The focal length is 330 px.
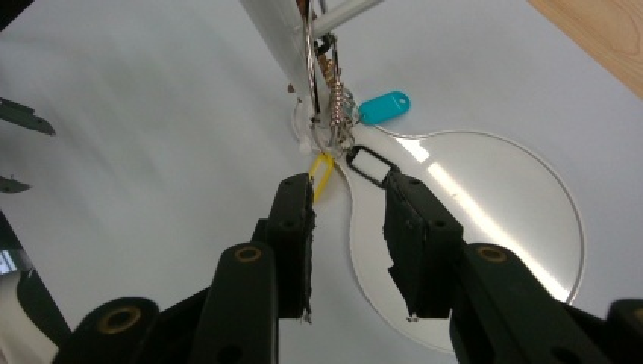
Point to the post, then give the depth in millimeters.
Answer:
(284,37), 144 millimeters

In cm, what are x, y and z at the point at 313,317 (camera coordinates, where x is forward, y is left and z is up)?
(27.5, 0.6, -11.4)

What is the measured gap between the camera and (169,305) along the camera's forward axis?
0.976 ft

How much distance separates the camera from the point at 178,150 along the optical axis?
1.023 feet

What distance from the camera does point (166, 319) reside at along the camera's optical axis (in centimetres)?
6.0

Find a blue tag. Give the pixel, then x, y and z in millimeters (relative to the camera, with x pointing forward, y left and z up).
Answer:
(385,105), at (271, -53, 63)

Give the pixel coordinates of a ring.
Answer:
(334, 97)

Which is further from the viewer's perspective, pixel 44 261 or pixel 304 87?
pixel 44 261

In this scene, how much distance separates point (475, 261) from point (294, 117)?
23.6 cm

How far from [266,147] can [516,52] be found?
224 mm

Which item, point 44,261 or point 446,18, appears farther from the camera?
point 44,261

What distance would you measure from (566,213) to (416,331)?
0.471ft

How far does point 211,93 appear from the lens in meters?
0.312

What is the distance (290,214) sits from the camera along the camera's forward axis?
0.081m

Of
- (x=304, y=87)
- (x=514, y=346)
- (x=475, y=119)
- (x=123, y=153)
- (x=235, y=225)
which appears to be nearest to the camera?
(x=514, y=346)

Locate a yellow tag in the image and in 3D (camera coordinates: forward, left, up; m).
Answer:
[323,173], at (0.283, -0.002, 0.007)

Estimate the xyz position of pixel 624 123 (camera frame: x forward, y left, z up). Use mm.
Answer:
(249, -230, 44)

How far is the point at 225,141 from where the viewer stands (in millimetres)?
304

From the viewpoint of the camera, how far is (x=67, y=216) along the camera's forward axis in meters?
0.326

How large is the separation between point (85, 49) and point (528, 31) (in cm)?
42.3

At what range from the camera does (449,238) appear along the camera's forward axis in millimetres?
73

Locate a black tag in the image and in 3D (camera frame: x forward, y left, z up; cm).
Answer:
(373, 164), at (27.3, -4.4, 1.4)
